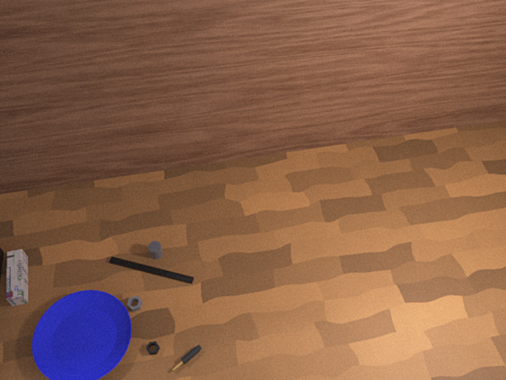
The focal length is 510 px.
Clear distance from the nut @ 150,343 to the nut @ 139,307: 5 centimeters
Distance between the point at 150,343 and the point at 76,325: 11 centimeters
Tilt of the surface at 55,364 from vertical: 64 deg
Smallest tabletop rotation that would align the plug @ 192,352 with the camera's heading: 44 deg
